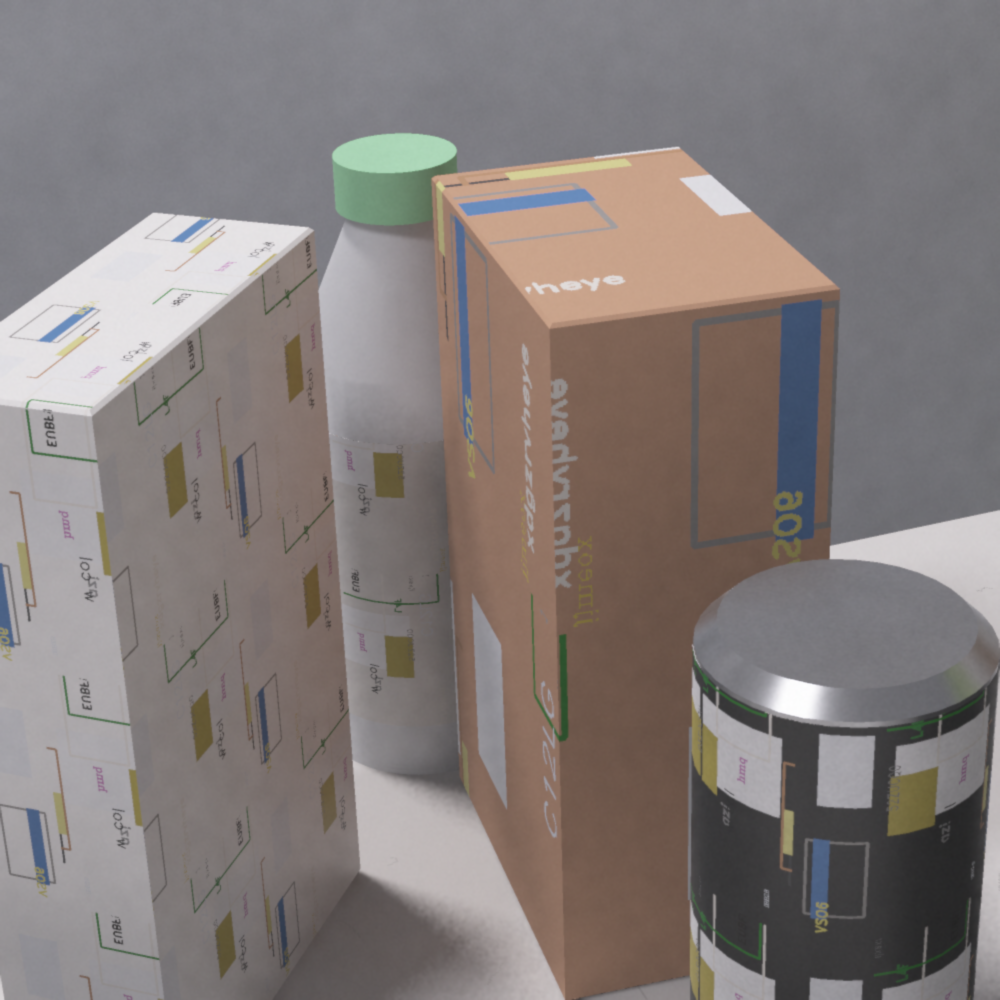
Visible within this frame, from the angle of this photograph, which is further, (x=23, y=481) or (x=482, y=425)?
(x=482, y=425)

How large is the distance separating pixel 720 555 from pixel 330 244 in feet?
1.763

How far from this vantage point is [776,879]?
1.283 ft

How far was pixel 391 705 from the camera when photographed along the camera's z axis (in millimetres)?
586

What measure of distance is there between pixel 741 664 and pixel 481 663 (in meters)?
0.168

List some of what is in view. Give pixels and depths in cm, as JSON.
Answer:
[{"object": "box", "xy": [613, 514], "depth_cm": 45.9}]

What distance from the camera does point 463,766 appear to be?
1.920 feet

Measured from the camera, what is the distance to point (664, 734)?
0.486 metres

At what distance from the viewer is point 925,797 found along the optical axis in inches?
15.02

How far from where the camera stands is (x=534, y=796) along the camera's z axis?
1.673 feet

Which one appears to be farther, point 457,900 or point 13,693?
point 457,900

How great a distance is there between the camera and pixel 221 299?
0.446 meters

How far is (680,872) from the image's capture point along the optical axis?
0.504 meters

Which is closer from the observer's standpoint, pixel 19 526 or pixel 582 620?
pixel 19 526

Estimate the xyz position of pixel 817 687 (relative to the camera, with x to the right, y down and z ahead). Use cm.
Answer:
(5.3, 3.1, 37.5)

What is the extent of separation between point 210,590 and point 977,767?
0.158 metres

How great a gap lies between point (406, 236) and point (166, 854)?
0.548ft

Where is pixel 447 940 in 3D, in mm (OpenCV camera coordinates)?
(-12, 104, 533)
